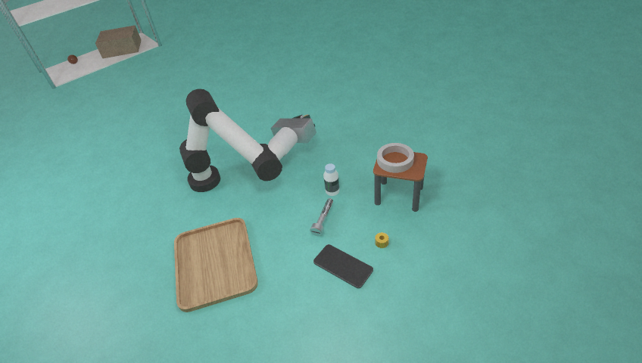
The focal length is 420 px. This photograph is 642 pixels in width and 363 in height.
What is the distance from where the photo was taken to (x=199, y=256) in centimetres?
116.8

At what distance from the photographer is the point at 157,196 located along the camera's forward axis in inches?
53.91

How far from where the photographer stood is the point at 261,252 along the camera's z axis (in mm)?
1160

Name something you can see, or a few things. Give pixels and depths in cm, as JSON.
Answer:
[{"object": "bolt", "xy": [319, 226], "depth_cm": 116.3}, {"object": "gear", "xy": [381, 240], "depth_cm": 112.3}, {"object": "phone", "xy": [343, 265], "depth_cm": 109.4}]

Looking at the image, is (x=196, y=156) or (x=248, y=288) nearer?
(x=248, y=288)

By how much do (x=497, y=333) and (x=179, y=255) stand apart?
84.6cm

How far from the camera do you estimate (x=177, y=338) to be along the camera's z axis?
999 mm

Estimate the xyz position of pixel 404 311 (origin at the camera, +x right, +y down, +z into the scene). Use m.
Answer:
(0.200, 0.310, 0.994)

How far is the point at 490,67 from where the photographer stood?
1.747m

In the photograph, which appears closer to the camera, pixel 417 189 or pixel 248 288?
pixel 248 288

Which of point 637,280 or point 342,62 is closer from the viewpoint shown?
point 637,280

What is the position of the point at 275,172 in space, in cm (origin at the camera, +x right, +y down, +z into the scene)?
(-13.6, -2.6, 123.6)

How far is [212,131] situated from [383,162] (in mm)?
761

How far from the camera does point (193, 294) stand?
1080mm

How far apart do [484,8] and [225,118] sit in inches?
64.79

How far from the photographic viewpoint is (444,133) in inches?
57.57

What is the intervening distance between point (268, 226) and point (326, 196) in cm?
20.5

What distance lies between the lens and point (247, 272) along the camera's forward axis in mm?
1113
